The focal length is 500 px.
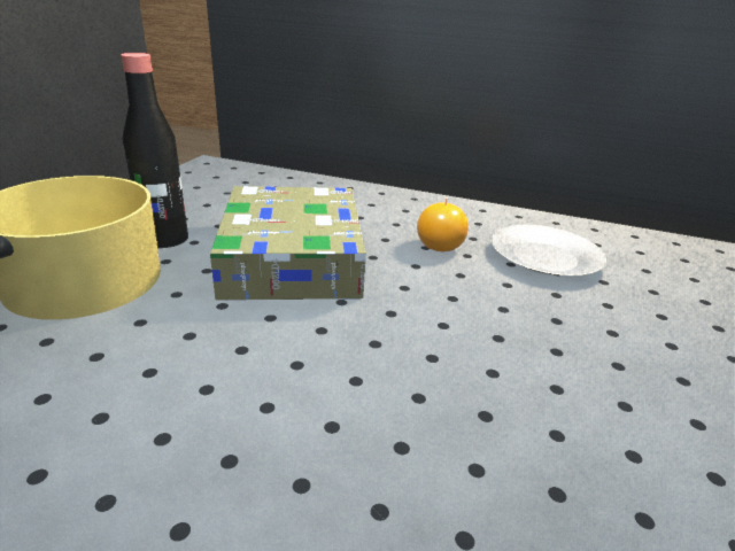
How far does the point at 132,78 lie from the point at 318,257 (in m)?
0.29

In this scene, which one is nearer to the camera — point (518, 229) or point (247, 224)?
point (247, 224)

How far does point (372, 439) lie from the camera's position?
0.40 m

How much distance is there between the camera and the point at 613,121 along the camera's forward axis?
82.0cm

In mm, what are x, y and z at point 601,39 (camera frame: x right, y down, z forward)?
(363, -366, 773)

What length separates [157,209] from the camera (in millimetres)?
629

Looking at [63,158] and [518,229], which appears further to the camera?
[63,158]

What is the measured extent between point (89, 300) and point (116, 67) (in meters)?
0.57

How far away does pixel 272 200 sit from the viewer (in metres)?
0.66

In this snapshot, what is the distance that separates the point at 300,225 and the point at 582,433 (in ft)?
1.22

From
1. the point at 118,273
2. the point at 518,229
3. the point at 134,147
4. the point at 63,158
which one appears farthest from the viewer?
the point at 63,158

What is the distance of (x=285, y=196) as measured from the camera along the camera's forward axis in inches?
26.61

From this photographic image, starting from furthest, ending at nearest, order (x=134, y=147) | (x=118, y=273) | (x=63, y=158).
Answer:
(x=63, y=158)
(x=134, y=147)
(x=118, y=273)

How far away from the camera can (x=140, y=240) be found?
1.757 ft

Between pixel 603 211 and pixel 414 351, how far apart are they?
57.6cm

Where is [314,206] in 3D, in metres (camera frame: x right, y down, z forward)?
(-0.070, -0.091, 0.654)

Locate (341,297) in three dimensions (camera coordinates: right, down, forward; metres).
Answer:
(-0.030, 0.026, 0.573)

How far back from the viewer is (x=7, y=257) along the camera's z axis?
1.552 feet

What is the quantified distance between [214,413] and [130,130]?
0.37 metres

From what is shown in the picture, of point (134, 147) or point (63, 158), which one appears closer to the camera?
point (134, 147)

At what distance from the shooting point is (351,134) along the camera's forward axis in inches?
38.27

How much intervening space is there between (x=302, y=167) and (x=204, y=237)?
1.306ft

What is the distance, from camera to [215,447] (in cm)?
38.3
